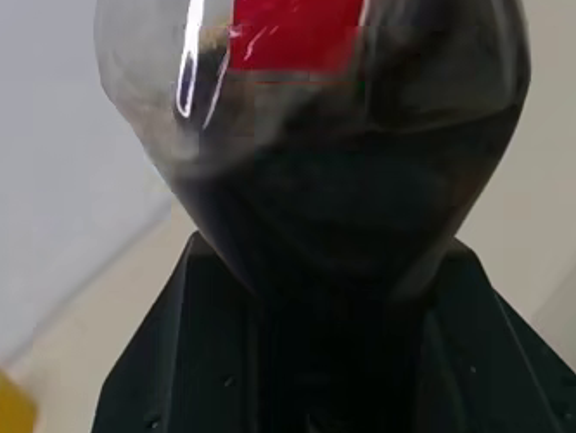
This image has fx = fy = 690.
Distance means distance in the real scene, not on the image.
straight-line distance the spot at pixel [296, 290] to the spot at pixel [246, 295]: 0.7 centimetres
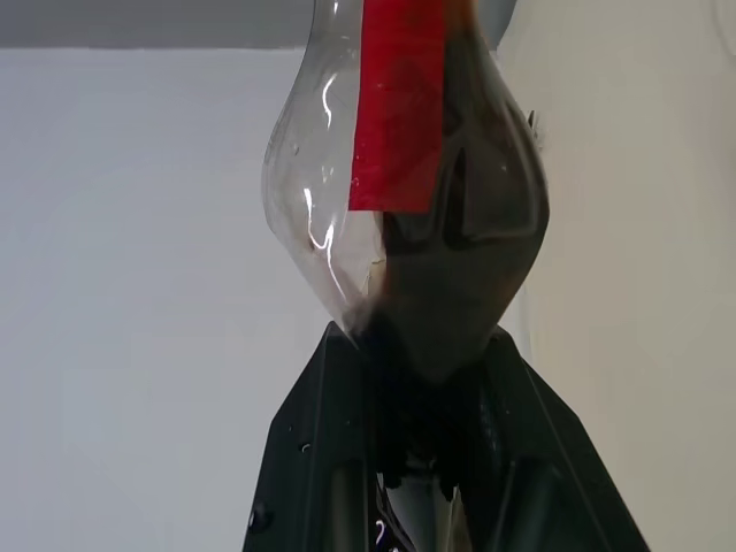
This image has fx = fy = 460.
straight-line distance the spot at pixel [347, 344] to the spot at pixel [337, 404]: 1.3 centimetres
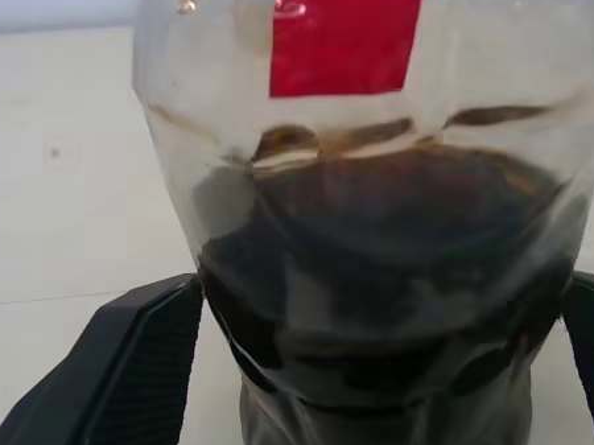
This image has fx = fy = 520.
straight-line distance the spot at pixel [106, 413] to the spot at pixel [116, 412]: 0.2 centimetres
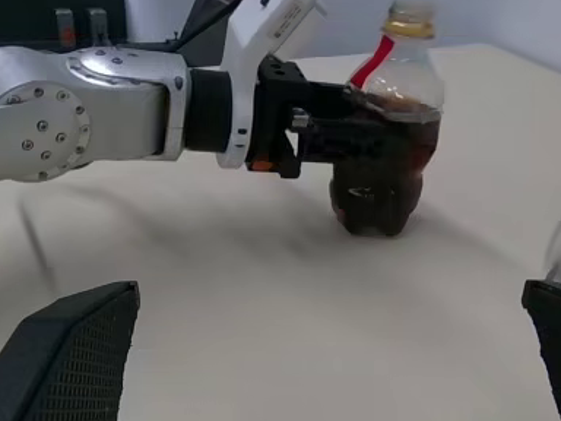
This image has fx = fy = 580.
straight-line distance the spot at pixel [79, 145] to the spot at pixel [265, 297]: 12.6 centimetres
